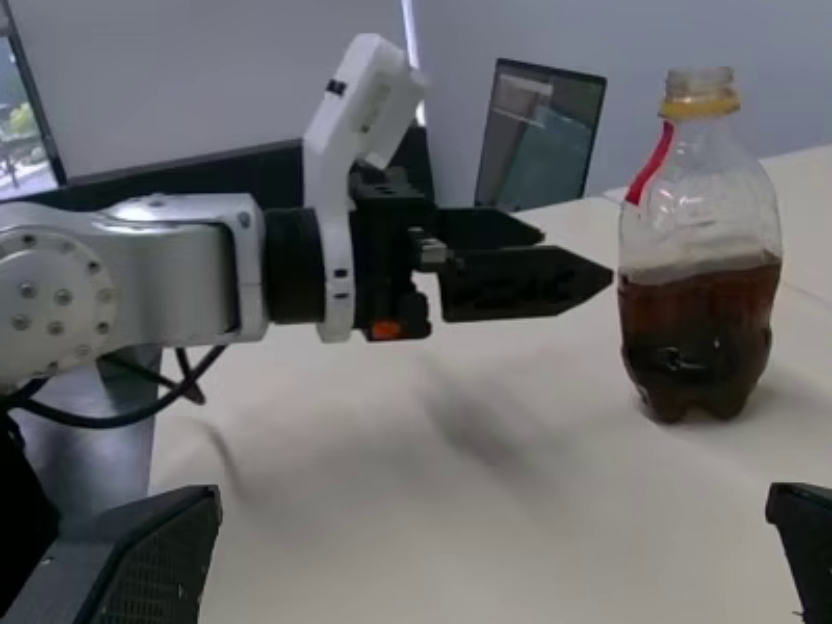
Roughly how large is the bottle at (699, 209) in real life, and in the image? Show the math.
Physical span ≈ 14.4 cm
Endpoints: (699, 69), (699, 408)
Apparent span = 408 - 69 = 339 px
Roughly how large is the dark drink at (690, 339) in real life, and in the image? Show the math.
Physical span ≈ 6.6 cm
Endpoints: (624, 345), (769, 334)
Apparent span = √((769 - 624)² + (345 - 334)²) = 145 px
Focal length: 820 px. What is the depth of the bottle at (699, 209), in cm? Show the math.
Depth = focal length × physical span / apparent span = 820 × 14.4 / 339 = 34.8 cm
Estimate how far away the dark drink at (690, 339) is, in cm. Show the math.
Depth = focal length × physical span / apparent span = 820 × 6.6 / 145 = 37.3 cm
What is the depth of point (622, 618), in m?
0.280
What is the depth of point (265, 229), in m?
0.322
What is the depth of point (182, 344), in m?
0.324
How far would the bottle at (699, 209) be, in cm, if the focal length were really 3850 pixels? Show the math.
Depth = focal length × physical span / apparent span = 3850 × 14.4 / 339 = 163.5 cm
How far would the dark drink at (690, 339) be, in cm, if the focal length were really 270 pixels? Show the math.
Depth = focal length × physical span / apparent span = 270 × 6.6 / 145 = 12.3 cm
